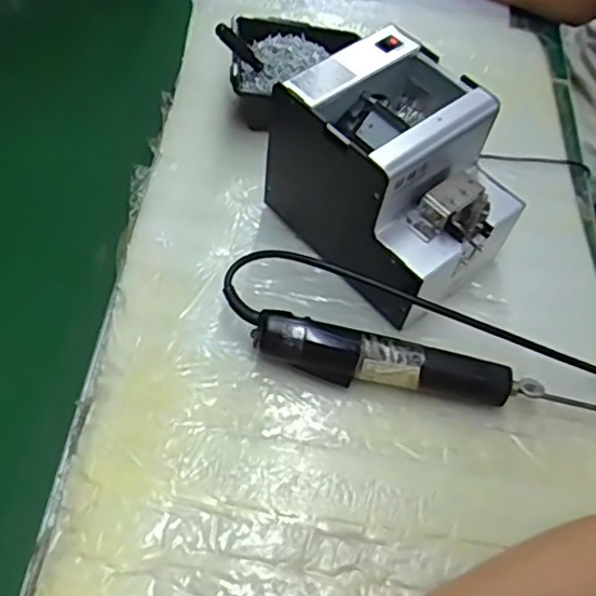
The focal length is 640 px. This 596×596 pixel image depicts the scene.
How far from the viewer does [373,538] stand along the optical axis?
1.486ft

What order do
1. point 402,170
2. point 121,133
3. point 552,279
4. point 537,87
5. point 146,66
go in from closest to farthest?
point 402,170
point 552,279
point 121,133
point 146,66
point 537,87

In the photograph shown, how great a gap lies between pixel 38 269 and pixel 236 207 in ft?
0.785

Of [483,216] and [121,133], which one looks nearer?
[483,216]

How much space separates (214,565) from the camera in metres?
0.432

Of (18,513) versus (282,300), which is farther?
(18,513)

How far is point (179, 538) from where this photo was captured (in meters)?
0.439

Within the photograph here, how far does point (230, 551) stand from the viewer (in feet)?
1.439

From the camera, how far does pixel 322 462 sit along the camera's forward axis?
478 millimetres

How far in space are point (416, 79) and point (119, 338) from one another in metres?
0.331

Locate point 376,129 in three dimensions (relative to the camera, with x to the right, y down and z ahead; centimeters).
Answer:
(6.1, -13.3, 51.8)

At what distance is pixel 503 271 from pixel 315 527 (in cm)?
29.0

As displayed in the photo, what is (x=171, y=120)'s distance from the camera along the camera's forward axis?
2.249 feet

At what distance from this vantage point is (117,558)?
1.399 feet

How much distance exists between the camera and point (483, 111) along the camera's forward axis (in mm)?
504

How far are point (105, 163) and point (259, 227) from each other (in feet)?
0.600

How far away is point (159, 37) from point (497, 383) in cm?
59.6

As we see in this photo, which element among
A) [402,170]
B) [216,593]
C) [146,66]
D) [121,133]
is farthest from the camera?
[146,66]

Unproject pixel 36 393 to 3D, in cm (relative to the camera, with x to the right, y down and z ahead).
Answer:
(-30.2, 11.0, 71.4)

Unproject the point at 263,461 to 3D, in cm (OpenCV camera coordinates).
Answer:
(-2.6, 12.3, 47.5)

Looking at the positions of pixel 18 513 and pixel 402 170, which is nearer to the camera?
pixel 402 170

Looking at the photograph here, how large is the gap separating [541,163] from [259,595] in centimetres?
49.6

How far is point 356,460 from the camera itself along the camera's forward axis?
482 millimetres
